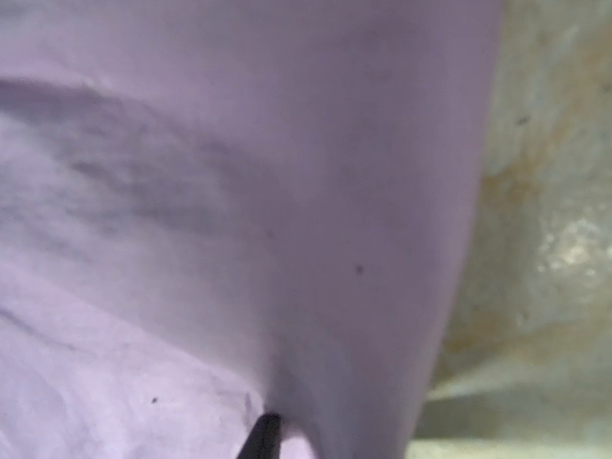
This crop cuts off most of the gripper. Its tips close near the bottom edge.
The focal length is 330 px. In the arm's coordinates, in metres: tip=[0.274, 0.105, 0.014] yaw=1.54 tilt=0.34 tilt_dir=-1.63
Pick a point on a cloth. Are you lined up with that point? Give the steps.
Cloth: at (152, 164)
Spot straight below the gripper: (301, 435)
Error right in the image ≈ -0.033 m
Error up in the image ≈ 0.071 m
Image right, in the arm's axes = (cos(yaw), sin(yaw)) = (cos(1.54), sin(1.54)) = (0.031, 1.000)
Image up, in the arm's axes = (-sin(yaw), cos(yaw)) = (-1.000, 0.031)
Move = error right × image right + error up × image up = -0.033 × (0.031, 1.000) + 0.071 × (-1.000, 0.031) = (-0.072, -0.031) m
Goal = tip + move = (0.274, 0.105) + (-0.072, -0.031) = (0.202, 0.074) m
Length of the move = √((-0.072)² + (-0.031)²) = 0.078 m
Lined up (within 0.02 m)? 0.078 ≥ 0.02, so no
